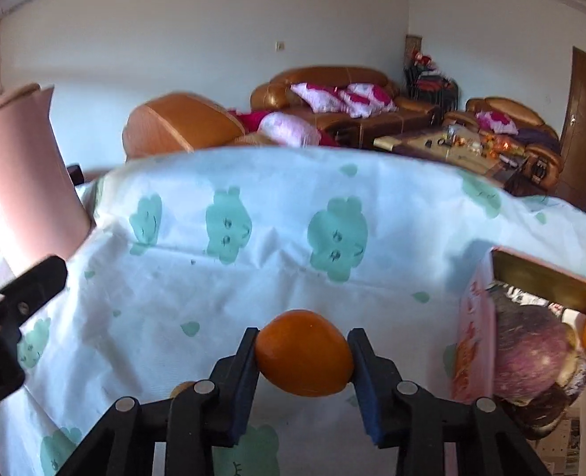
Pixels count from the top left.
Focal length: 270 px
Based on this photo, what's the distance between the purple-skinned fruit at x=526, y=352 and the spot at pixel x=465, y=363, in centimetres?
4

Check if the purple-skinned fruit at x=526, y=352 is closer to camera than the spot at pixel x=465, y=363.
Yep.

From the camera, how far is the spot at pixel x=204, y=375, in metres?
0.14

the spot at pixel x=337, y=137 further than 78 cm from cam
Yep.

